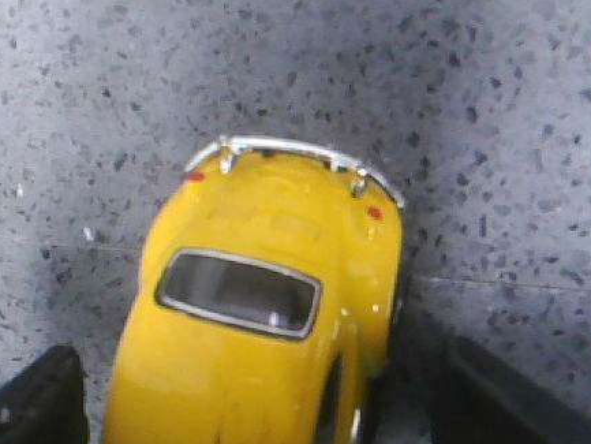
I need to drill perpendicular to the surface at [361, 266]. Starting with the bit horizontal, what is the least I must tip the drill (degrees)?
47 deg

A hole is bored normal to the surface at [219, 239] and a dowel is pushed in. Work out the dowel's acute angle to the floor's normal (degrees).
43 deg

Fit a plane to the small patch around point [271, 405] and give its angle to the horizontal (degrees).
20 deg

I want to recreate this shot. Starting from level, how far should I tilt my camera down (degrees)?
73 deg

